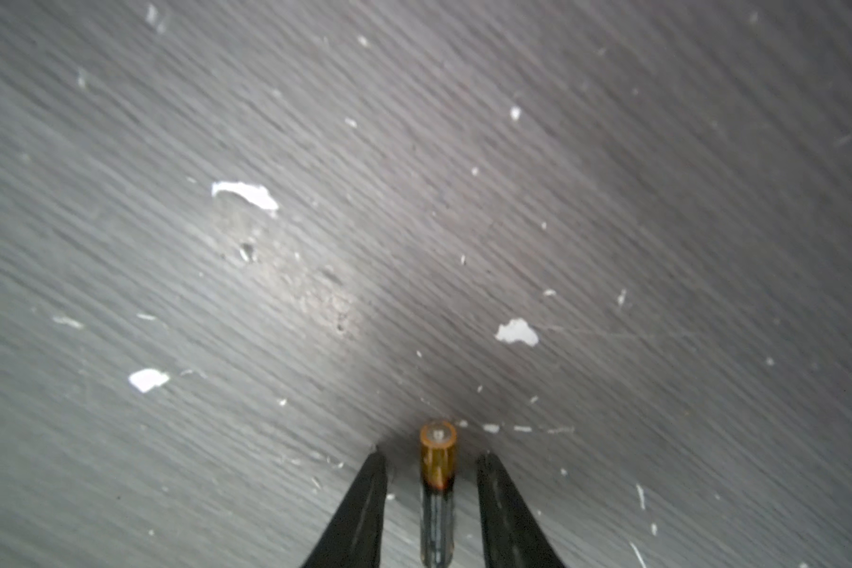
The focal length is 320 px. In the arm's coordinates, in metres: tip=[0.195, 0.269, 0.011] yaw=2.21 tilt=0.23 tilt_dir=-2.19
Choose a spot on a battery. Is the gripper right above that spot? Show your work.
Battery: pixel (437, 434)
Going straight down, the gripper lands at: (430, 469)
Error right in the image ≈ 0.002 m
Error up in the image ≈ 0.012 m
Image right, in the arm's axes = (cos(yaw), sin(yaw)) = (cos(2.21), sin(2.21)) = (-0.597, 0.803)
Image up, in the arm's axes = (-sin(yaw), cos(yaw)) = (-0.803, -0.597)
Move = error right × image right + error up × image up = 0.002 × (-0.597, 0.803) + 0.012 × (-0.803, -0.597) = (-0.011, -0.006) m
Goal = tip + move = (0.195, 0.269) + (-0.011, -0.006) = (0.184, 0.263) m
Distance to move = √((-0.011)² + (-0.006)²) = 0.013 m
Lined up (within 0.02 m)? 0.013 < 0.02, so yes
